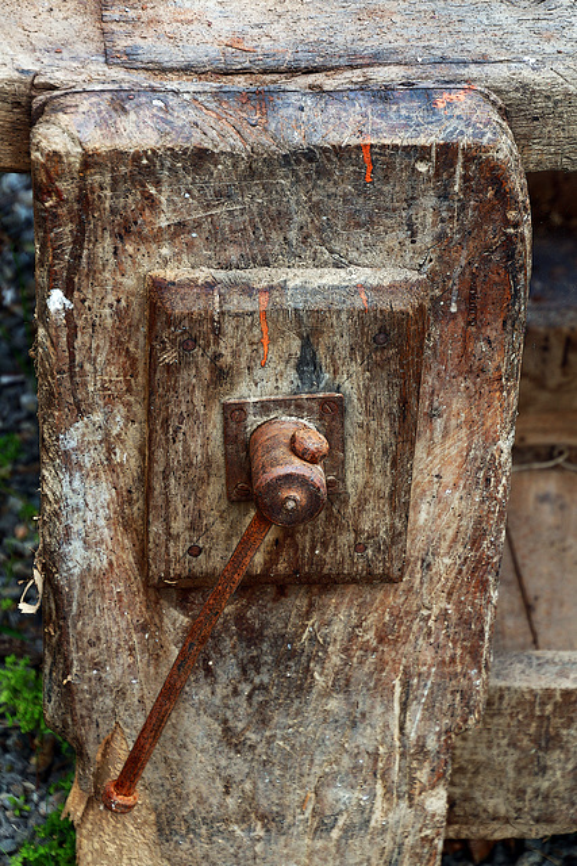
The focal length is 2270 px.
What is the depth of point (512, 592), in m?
2.131
